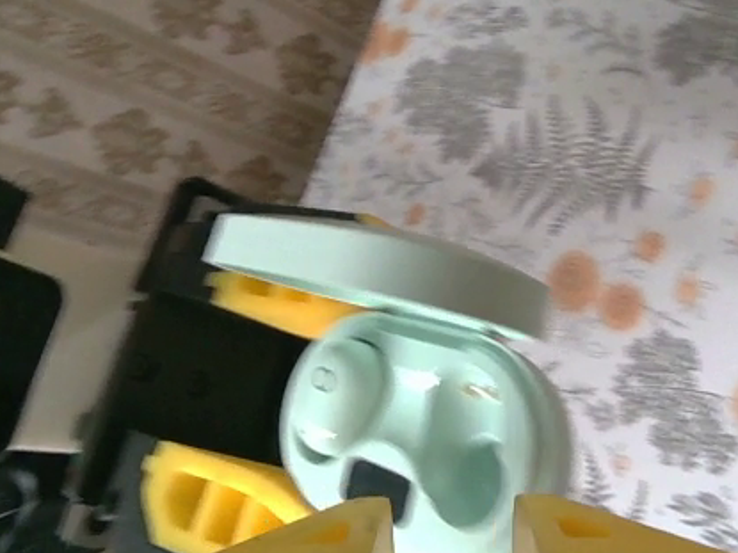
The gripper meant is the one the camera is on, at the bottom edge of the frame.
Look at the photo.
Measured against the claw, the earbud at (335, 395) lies left.
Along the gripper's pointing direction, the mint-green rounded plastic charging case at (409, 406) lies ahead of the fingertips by 1in.
